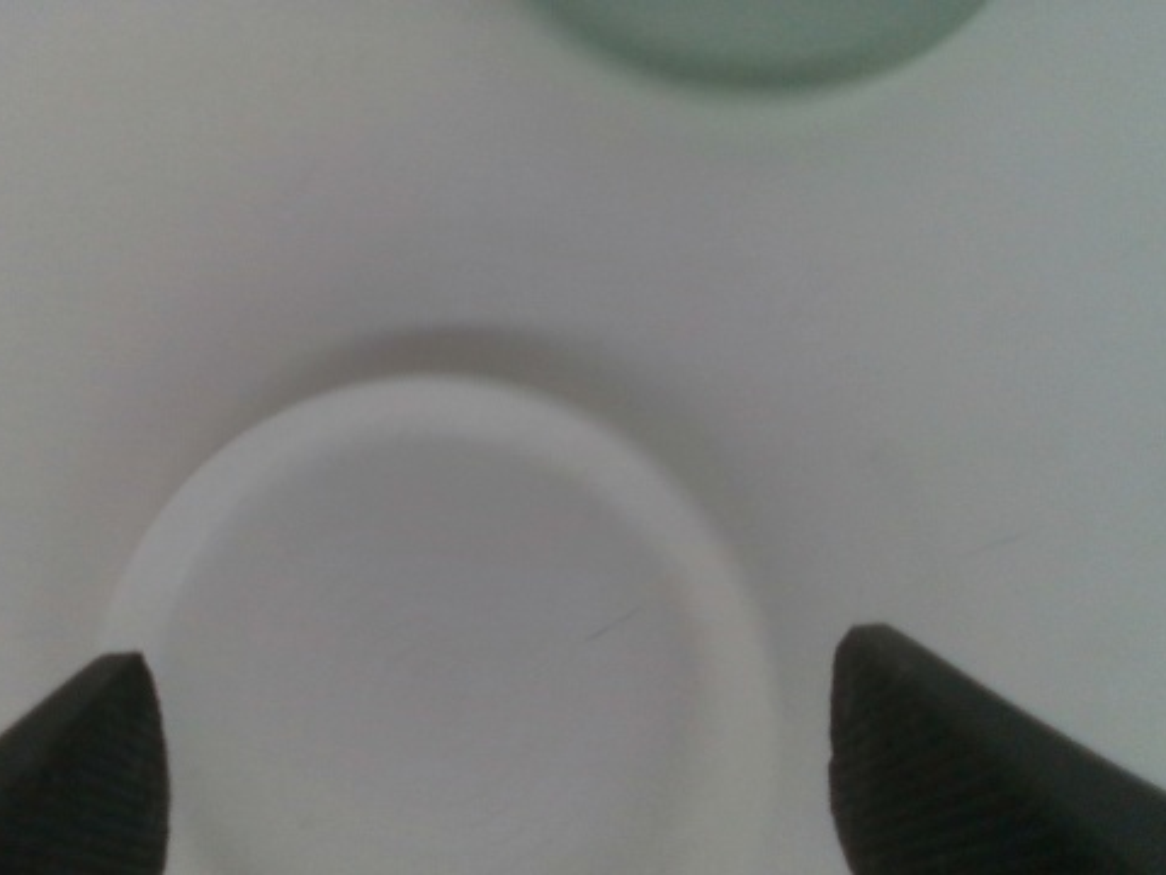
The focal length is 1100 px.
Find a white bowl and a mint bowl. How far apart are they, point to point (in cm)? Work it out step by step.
White bowl: pixel (450, 635), depth ≈ 31.8 cm
Mint bowl: pixel (749, 37), depth ≈ 34.4 cm
Gap in the image plane ≈ 20.4 cm
Depth gap = 34.4 − 31.8 = 2.6 cm
Straight-line distance = √(gap in the image plane² + depth gap²) = √(20.4² + 2.6²) = 20.6 cm
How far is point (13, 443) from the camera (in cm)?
33.4
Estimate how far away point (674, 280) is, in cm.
33.2
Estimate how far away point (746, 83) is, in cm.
34.1
